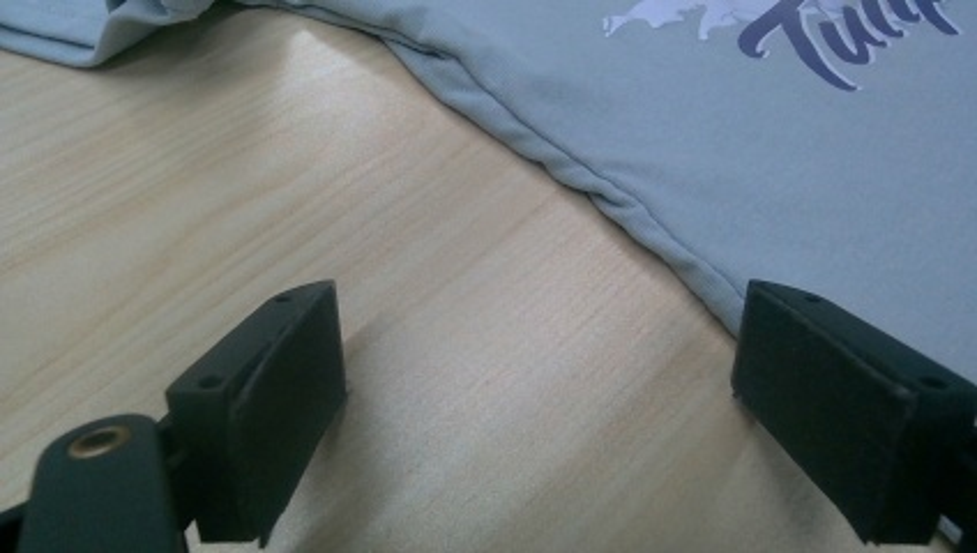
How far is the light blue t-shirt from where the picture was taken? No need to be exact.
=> The camera sees the light blue t-shirt at a depth of 13 centimeters.
